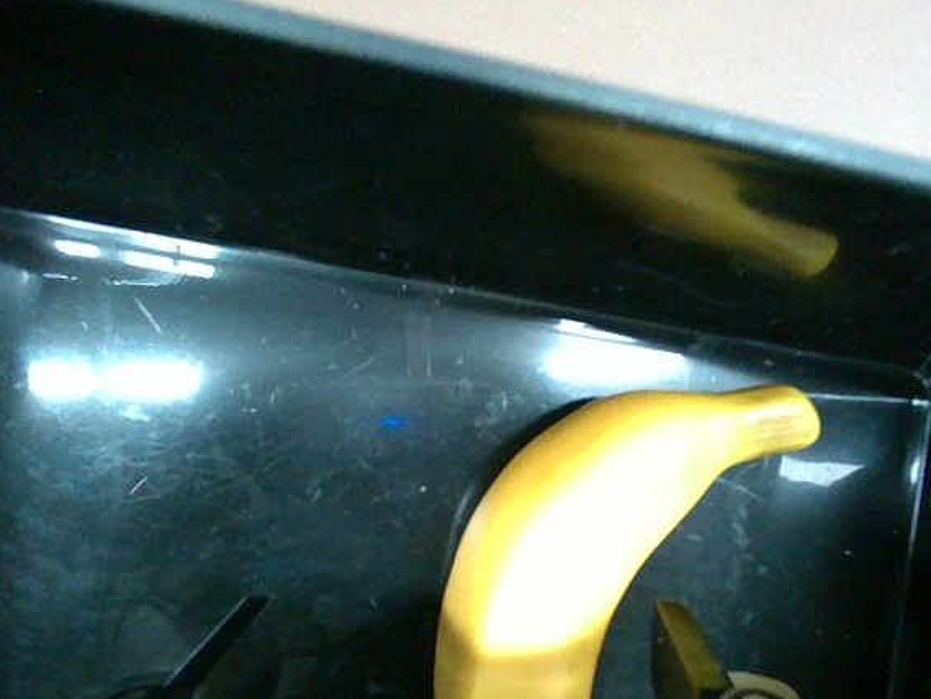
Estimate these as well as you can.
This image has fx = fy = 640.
**How much lateral travel brings the tool tip in line with the banana located at (583, 505)?**
right by 0.028 metres

**Checking: how far is the banana located at (583, 505) from my camera right now?**
0.141 metres

**Up or down, and how much, to bring the fingers in line with the banana located at (583, 505) in the wrist camera picture?**
up by 0.040 metres

